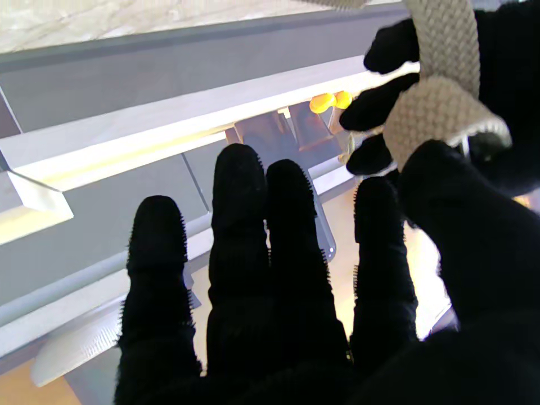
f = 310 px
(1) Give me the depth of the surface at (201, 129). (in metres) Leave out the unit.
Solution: 0.423
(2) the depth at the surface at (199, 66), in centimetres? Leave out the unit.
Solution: 42.9
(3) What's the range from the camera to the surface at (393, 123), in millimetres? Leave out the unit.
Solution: 152
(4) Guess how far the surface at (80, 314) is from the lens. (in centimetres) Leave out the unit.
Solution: 35.5
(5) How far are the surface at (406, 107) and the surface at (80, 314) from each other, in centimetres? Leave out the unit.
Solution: 38.3
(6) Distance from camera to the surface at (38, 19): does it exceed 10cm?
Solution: yes
